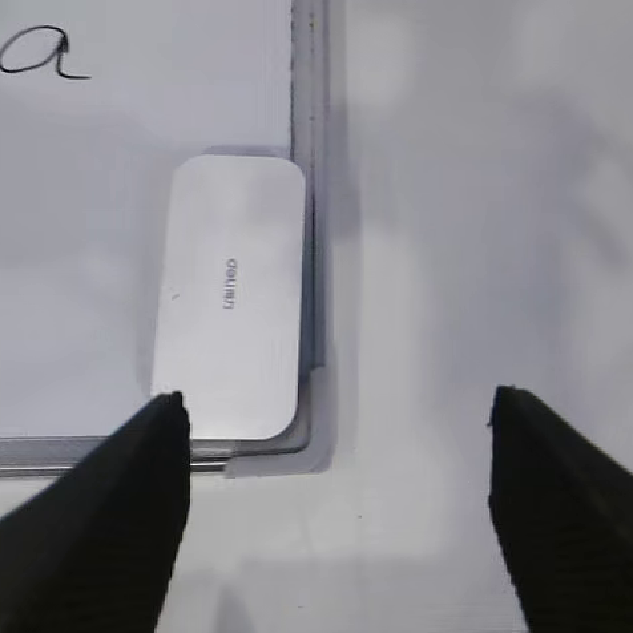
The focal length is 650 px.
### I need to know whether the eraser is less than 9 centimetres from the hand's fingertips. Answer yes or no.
no

